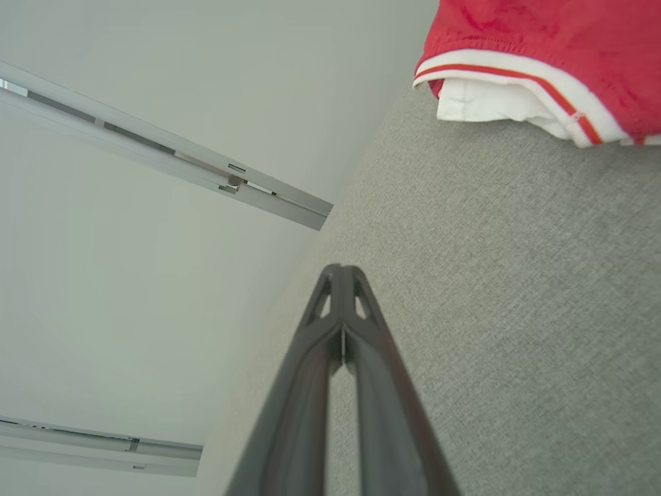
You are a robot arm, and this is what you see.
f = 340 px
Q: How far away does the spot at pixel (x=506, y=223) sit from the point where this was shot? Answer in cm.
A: 17.9 centimeters
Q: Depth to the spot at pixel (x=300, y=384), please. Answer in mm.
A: 66 millimeters
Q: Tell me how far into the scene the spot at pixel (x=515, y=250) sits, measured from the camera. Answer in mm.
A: 170 millimeters
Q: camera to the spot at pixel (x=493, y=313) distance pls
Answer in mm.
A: 170 millimeters
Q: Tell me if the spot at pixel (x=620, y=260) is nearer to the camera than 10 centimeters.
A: nope
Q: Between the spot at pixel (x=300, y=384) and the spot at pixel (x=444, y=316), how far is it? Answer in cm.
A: 15.1 centimeters
